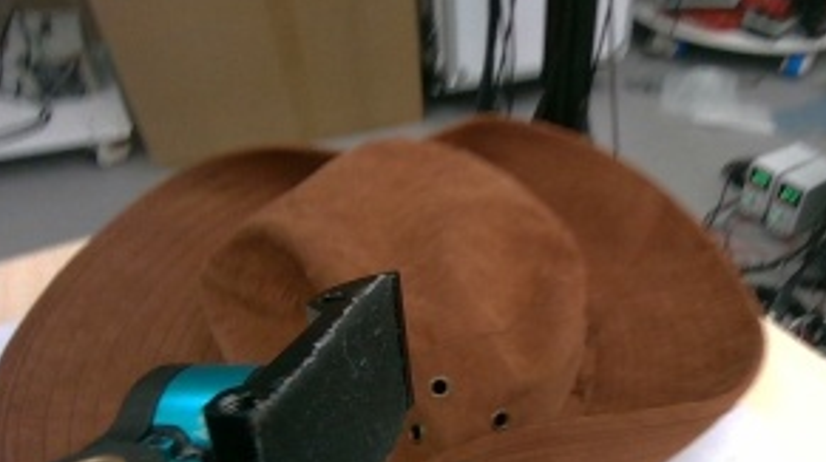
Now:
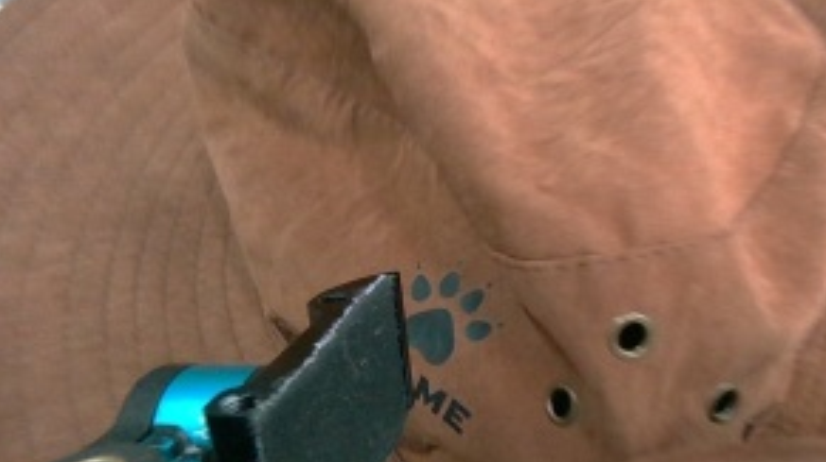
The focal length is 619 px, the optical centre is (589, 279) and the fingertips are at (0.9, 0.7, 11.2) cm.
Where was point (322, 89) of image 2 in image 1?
[279, 292]
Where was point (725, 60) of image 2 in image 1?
[502, 246]
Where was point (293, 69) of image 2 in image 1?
[263, 284]
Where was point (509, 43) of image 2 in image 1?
[376, 258]
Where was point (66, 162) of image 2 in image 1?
[111, 356]
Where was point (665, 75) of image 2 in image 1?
[454, 263]
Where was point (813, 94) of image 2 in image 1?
[555, 256]
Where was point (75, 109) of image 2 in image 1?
[112, 322]
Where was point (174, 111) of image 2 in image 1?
[175, 315]
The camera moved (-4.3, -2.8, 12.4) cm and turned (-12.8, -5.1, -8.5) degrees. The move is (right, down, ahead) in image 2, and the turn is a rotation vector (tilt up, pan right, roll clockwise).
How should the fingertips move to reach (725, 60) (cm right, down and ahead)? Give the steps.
In image 1: (502, 246)
Lens distortion: small
Corrected for the turn = (502, 246) rotated by (12.8, 5.1, 8.5) degrees = (572, 96)
Parallax in x = 572 - 725 = -153 px
Pixels from centre = 572 - 589 = -17 px
Depth = (focal length · move right - pixels from centre · move ahead) / parallax = (619 · (-4.3) - (-17) · 12.4) / (-153) = (-2661.7 - (-210.8)) / (-153) = -2450.9 / (-153) = 16.0 cm
Right of the camera = (x - centre x) · depth / focal length = (725 - 589) · 16.0 / 619 = 3.5 cm
Down from the camera = (y - centre y) · depth / focal length = (60 - 279) · 16.0 / 619 = -5.7 cm
From the fingertips = (right, down, depth) - fingertips = (3.5, -5.7, 16.0) - (0.9, 0.7, 11.2) = (2.6, -6.4, 4.8) cm
Between the fingers? no
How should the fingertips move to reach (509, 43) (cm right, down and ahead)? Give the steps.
In image 1: (376, 258)
Lens distortion: small
Corrected for the turn = (376, 258) rotated by (12.8, 5.1, 8.5) degrees = (445, 91)
Parallax in x = 445 - 509 = -64 px
Pixels from centre = 445 - 589 = -144 px
Depth = (focal length · move right - pixels from centre · move ahead) / parallax = (619 · (-4.3) - (-144) · 12.4) / (-64) = (-2661.7 - (-1785.6)) / (-64) = -876.1 / (-64) = 13.7 cm
Right of the camera = (x - centre x) · depth / focal length = (509 - 589) · 13.7 / 619 = -1.8 cm
Down from the camera = (y - centre y) · depth / focal length = (43 - 279) · 13.7 / 619 = -5.2 cm
From the fingertips = (right, down, depth) - fingertips = (-1.8, -5.2, 13.7) - (0.9, 0.7, 11.2) = (-2.7, -5.9, 2.5) cm
Between the fingers? no
